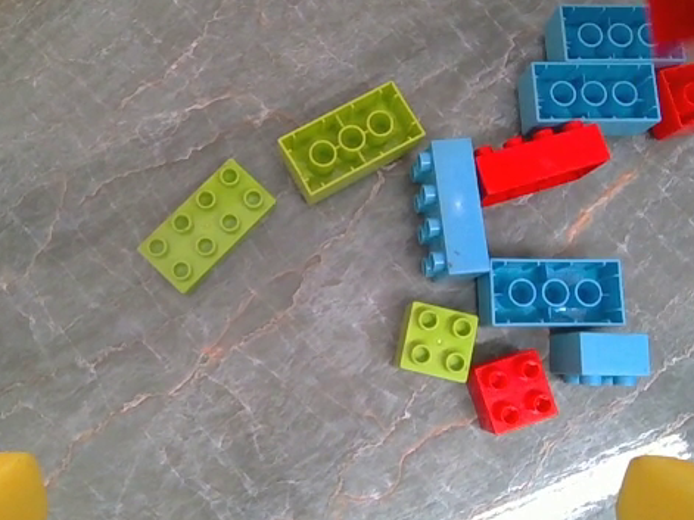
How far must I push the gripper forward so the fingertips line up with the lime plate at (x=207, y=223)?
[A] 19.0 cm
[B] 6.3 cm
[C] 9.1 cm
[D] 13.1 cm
[A] 19.0 cm
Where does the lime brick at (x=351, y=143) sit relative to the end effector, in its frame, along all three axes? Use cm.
1.0 cm right, 0.2 cm up, 21.7 cm forward.
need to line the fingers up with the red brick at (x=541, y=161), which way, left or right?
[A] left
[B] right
[B] right
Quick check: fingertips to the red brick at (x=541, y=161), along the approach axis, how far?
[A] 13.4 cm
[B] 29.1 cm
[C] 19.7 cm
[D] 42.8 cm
[C] 19.7 cm
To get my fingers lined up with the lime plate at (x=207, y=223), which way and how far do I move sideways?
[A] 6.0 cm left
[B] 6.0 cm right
[A] 6.0 cm left
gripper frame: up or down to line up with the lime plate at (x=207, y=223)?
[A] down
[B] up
[A] down
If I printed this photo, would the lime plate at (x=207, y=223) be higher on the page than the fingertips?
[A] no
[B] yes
[B] yes
